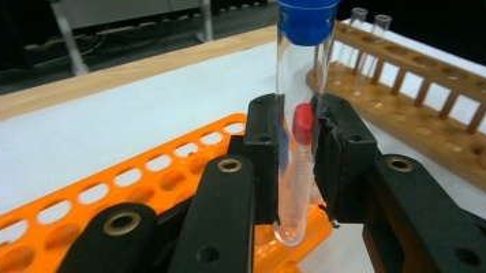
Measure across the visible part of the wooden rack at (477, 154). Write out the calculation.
Real size: about 8.9 cm
Edges: (413, 147), (447, 63)
Size in pixels = sqrt((447 - 413)^2 + (147 - 63)^2) = 91 px
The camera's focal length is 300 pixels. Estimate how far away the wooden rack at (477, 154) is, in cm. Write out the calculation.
Distance from the camera = focal length * real size / size in pixels = 300 * 8.9 / 91 = 29.3 cm
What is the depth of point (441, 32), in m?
0.97
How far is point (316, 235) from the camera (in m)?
0.20
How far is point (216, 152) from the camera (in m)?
0.23
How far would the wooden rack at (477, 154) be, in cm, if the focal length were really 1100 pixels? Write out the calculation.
Distance from the camera = focal length * real size / size in pixels = 1100 * 8.9 / 91 = 107.6 cm
